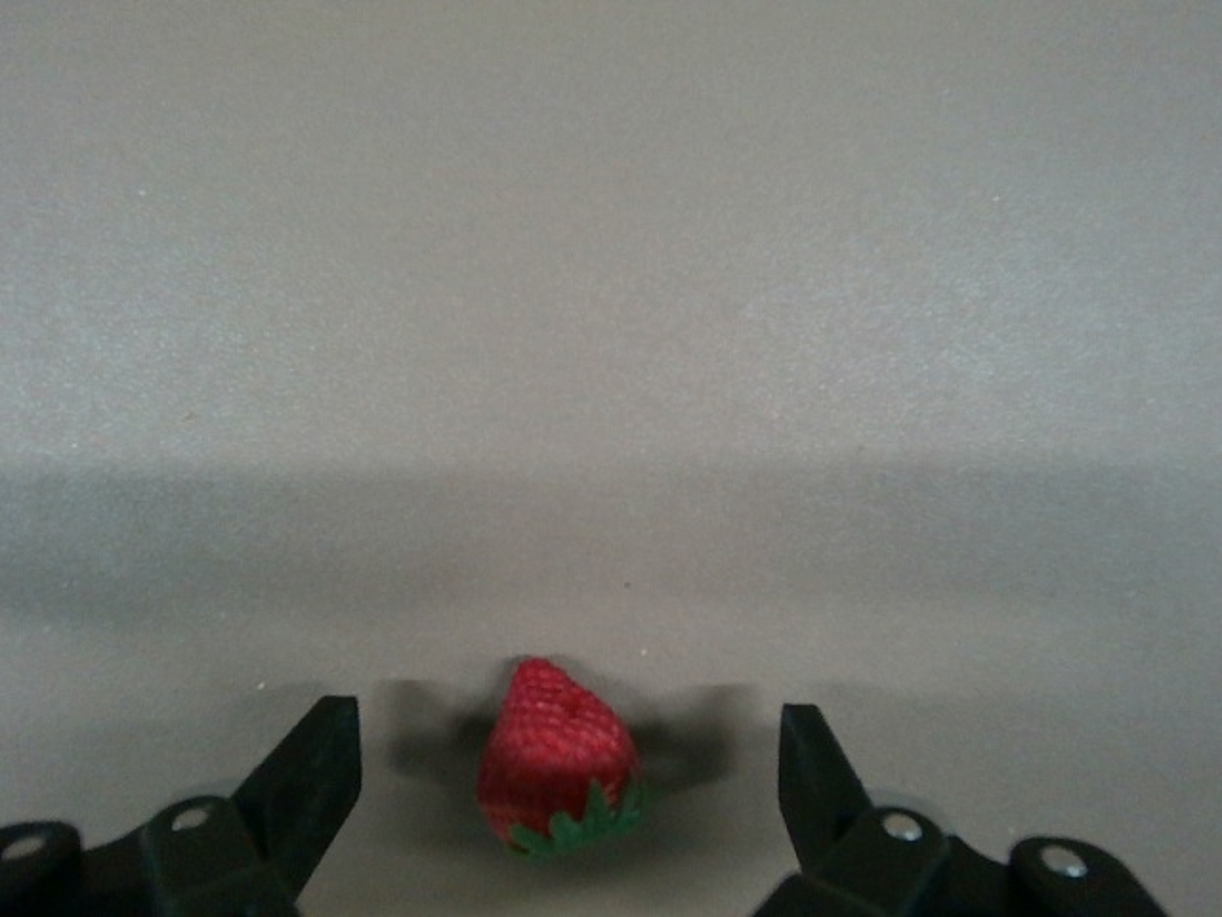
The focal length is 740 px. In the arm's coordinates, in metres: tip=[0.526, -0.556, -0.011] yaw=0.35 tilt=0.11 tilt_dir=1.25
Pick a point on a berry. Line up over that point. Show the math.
Berry: pixel (556, 757)
Spot straight below the gripper: (570, 746)
Gap right in the picture ≈ -0.002 m
Gap up in the picture ≈ 0.008 m
Picture right, in the arm's axes = (cos(yaw), sin(yaw)) = (cos(0.35), sin(0.35)) = (0.939, 0.343)
Picture up, in the arm's axes = (-sin(yaw), cos(yaw)) = (-0.343, 0.939)
Move = gap right × picture right + gap up × picture up = -0.002 × (0.939, 0.343) + 0.008 × (-0.343, 0.939) = (-0.005, 0.007) m
New position = tip + move = (0.526, -0.556) + (-0.005, 0.007) = (0.521, -0.549) m
Length of the move = √((-0.005)² + 0.007²) = 0.009 m
Lined up before the move (within 0.02 m)? 0.009 < 0.02, so yes
